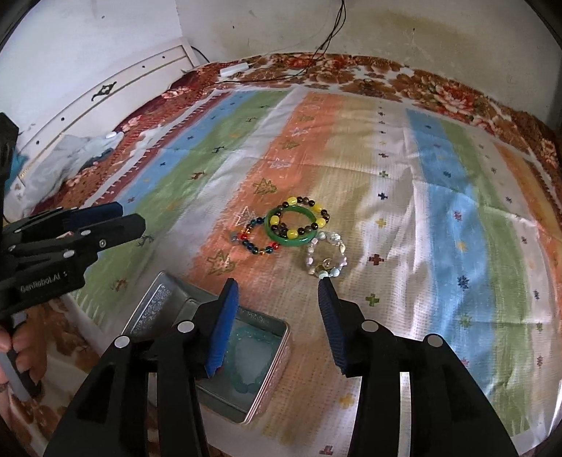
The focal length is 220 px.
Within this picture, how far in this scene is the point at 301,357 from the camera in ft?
0.651

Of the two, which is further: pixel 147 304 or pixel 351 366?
pixel 147 304

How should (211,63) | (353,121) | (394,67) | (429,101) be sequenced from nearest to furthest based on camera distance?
1. (353,121)
2. (429,101)
3. (394,67)
4. (211,63)

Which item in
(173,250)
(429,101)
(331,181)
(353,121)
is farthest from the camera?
(429,101)

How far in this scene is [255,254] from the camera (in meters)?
0.288

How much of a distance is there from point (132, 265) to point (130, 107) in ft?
2.994

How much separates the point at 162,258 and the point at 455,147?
67.9 cm

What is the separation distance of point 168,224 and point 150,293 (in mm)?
165

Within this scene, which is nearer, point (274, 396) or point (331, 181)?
point (274, 396)

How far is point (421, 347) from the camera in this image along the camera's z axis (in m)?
0.059

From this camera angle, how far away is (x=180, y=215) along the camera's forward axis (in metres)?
0.338

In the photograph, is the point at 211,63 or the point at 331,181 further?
the point at 211,63

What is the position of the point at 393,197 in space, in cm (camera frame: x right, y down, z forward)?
(17.8, -5.0, 32.0)

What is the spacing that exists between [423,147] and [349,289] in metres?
0.388

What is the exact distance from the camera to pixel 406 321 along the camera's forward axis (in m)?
0.200

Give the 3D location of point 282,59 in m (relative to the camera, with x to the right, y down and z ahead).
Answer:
(0.008, -0.809, 0.844)

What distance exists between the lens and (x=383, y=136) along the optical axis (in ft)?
1.446

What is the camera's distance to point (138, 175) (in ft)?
1.462

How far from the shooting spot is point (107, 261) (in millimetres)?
292

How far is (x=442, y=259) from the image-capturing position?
24.9 cm

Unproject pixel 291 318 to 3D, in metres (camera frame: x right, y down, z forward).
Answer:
(0.011, 0.097, 0.228)

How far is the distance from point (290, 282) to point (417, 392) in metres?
0.214

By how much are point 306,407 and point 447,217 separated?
32.9 cm
